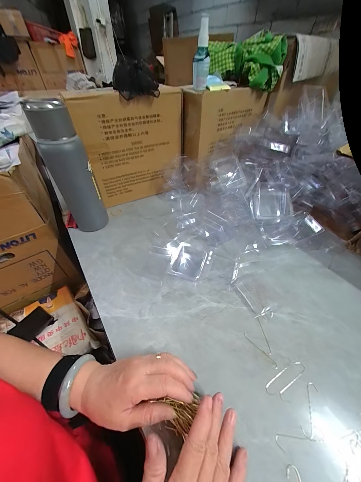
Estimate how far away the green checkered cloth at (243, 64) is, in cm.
49.8
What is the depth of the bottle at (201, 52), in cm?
41.4
